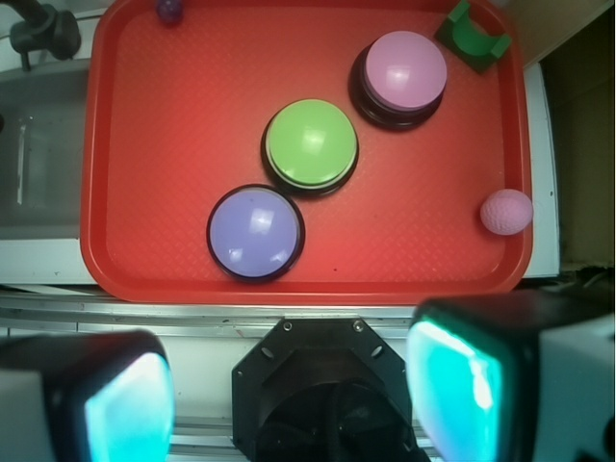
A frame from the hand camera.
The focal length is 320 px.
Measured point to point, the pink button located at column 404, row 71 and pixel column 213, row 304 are 0.26 m apart.
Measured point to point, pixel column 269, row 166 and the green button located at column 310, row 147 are 0.04 m apart.
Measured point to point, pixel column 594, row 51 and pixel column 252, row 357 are 0.42 m apart.
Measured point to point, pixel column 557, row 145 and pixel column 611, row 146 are 0.06 m apart.
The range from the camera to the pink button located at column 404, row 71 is 0.26 m.
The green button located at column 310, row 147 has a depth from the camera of 0.26 m.
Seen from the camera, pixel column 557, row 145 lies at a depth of 0.30 m.
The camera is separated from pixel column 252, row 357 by 0.26 m.
